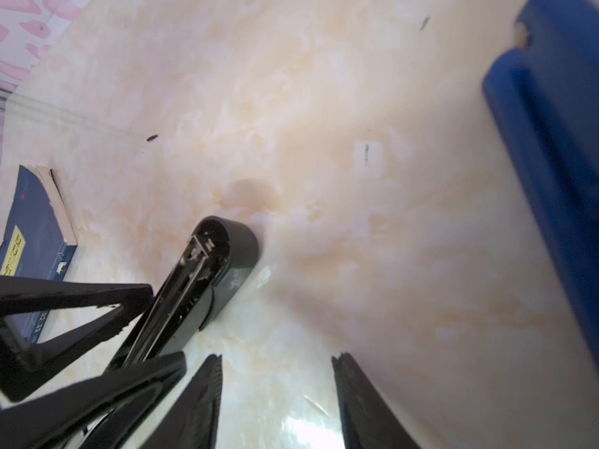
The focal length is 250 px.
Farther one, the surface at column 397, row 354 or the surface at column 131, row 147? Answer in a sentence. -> Ranking the surface at column 397, row 354 and the surface at column 131, row 147 by depth, the farther comes out as the surface at column 131, row 147.
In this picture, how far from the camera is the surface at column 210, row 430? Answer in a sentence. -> In camera coordinates, the surface at column 210, row 430 has a depth of 7.9 cm.
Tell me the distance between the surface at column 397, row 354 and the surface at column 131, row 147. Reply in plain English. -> Straight-line distance, the surface at column 397, row 354 to the surface at column 131, row 147: 22.5 cm.
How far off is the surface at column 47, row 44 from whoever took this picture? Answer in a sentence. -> Measured from the camera, the surface at column 47, row 44 is 35.0 cm away.
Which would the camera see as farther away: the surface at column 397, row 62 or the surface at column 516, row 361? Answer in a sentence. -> Of the two, the surface at column 397, row 62 and the surface at column 516, row 361, the farther is the surface at column 397, row 62.
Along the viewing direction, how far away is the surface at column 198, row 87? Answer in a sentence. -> The camera sees the surface at column 198, row 87 at a depth of 15.9 cm.
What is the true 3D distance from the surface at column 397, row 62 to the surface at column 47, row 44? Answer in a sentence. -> The surface at column 397, row 62 and the surface at column 47, row 44 sit about 52.9 cm from each other.
